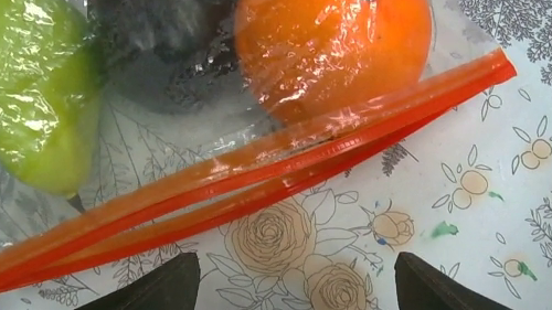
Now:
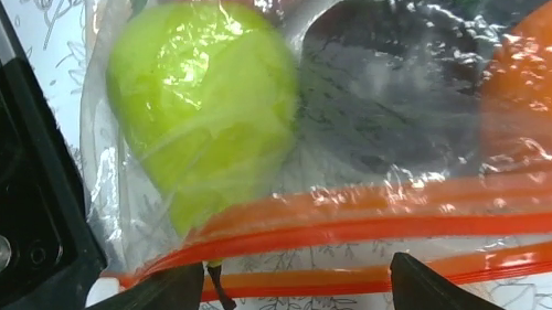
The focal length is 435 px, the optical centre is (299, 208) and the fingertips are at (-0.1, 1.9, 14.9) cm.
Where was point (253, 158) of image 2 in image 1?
[67, 130]
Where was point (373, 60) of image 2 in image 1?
[147, 19]
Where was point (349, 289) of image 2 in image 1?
[185, 234]
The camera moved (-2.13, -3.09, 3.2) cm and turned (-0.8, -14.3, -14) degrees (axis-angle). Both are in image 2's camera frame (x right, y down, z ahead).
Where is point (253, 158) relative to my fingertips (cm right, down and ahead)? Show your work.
Match in image 1: (67, 130)
Lens distortion: small
Without the rotation = (67, 130) rotated by (0.8, 14.3, 14) degrees = (214, 94)
Parallax in y = 94 - 158 = -64 px
Pixels from centre = 94 - 208 = -114 px
Depth = (focal length · move down - pixels from centre · move ahead) / parallax = (435 · (-3.09) - (-114) · 3.2) / (-64) = (-1344.15 - (-364.8)) / (-64) = -979.35 / (-64) = 15.3 cm
Right of the camera = (x - centre x) · depth / focal length = (253 - 299) · 15.3 / 435 = -1.6 cm
Down from the camera = (y - centre y) · depth / focal length = (158 - 208) · 15.3 / 435 = -1.8 cm
Offset = (right, down, depth) - fingertips = (-1.6, -1.8, 15.3) - (-0.1, 1.9, 14.9) = (-1.5, -3.7, 0.4) cm
Between the fingers? no
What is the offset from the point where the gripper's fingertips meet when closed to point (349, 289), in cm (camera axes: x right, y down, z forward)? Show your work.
Match in image 1: (185, 234)
Lens distortion: small
Without the rotation = (185, 234) rotated by (0.8, 14.3, 14) degrees = (293, 213)
Parallax in y = 213 - 289 = -76 px
Pixels from centre = 213 - 208 = 5 px
Depth = (focal length · move down - pixels from centre · move ahead) / parallax = (435 · (-3.09) - 5 · 3.2) / (-76) = (-1344.15 - 16) / (-76) = -1360.15 / (-76) = 17.9 cm
Right of the camera = (x - centre x) · depth / focal length = (349 - 299) · 17.9 / 435 = 2.1 cm
Down from the camera = (y - centre y) · depth / focal length = (289 - 208) · 17.9 / 435 = 3.3 cm
Offset = (right, down, depth) - fingertips = (2.1, 3.3, 17.9) - (-0.1, 1.9, 14.9) = (2.2, 1.4, 3.0) cm
Between the fingers? no
